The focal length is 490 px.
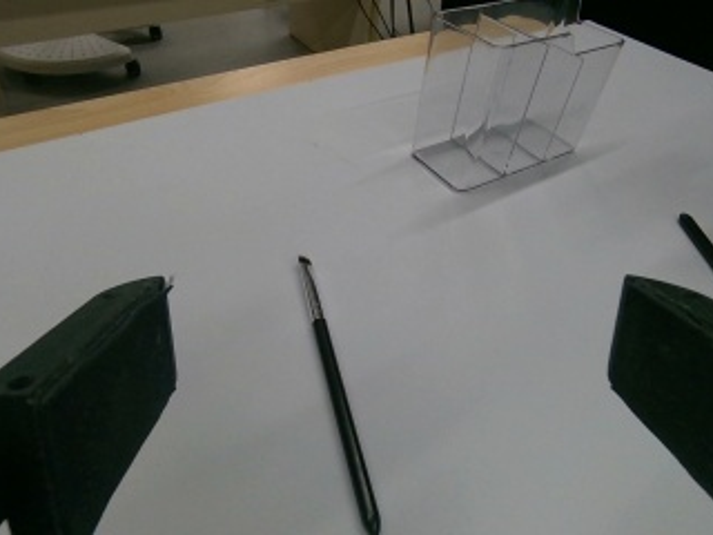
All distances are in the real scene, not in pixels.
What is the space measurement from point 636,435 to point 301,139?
288mm

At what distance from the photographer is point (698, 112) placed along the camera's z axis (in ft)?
1.47

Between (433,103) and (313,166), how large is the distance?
0.09 metres

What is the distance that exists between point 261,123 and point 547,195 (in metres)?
0.22

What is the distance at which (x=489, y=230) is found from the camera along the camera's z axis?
0.31 metres

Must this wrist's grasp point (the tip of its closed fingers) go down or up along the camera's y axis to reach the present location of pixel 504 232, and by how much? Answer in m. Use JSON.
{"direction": "up", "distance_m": 0.030}

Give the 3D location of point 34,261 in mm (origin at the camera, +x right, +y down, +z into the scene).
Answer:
(-183, -3, 267)

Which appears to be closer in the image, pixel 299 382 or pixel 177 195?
pixel 299 382

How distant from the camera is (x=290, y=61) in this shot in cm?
51.6

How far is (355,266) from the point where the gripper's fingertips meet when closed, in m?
0.17

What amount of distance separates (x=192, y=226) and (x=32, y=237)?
3.66 inches

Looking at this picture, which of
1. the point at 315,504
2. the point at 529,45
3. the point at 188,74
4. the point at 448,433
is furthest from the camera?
the point at 188,74

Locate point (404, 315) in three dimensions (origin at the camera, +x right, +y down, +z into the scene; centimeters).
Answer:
(2.5, 2.5, 25.9)

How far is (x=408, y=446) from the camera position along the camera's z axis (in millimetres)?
208

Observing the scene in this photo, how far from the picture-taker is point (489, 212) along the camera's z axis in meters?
0.33

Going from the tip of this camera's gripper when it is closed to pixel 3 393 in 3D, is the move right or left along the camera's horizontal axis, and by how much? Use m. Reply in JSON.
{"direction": "left", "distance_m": 0.047}

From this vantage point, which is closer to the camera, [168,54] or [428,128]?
[428,128]

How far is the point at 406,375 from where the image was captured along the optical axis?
0.23m

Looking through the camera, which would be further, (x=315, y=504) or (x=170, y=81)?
(x=170, y=81)

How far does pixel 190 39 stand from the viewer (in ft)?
6.36

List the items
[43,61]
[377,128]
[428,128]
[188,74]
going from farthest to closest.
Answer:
1. [188,74]
2. [43,61]
3. [377,128]
4. [428,128]

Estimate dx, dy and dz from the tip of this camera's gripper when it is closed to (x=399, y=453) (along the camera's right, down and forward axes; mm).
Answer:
(12, 71, 91)

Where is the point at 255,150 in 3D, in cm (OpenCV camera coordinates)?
(-7.6, -8.7, 35.9)

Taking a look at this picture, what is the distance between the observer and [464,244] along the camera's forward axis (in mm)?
302

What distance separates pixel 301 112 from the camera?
0.40 m

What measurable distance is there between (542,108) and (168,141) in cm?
26.9

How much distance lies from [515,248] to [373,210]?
0.09 meters
